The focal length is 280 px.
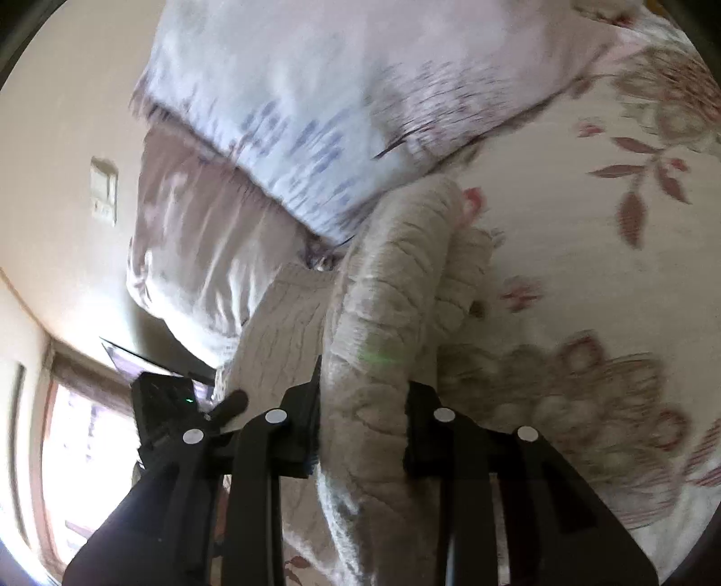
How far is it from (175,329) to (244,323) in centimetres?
20.1

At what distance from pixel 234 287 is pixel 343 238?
0.182 metres

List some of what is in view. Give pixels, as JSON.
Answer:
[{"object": "window", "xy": [81, 451]}]

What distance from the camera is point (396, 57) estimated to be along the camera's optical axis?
149 mm

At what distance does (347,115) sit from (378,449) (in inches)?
9.18

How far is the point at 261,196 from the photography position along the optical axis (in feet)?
1.074

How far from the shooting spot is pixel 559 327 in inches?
4.58

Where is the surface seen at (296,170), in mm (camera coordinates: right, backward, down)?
(-65, -260, -125)

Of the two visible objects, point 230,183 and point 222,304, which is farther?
point 222,304

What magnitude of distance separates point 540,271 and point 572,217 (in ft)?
0.133

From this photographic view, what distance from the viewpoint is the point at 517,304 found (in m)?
0.142

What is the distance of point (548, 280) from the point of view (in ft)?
0.427

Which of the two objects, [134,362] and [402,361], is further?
[134,362]

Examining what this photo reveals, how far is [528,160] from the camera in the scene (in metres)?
0.165

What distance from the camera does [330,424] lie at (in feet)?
0.267

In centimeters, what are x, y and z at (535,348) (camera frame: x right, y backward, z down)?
(9.3, -12.3, 2.9)

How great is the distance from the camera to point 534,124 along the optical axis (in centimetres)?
16.7

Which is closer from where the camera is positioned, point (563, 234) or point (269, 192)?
point (563, 234)
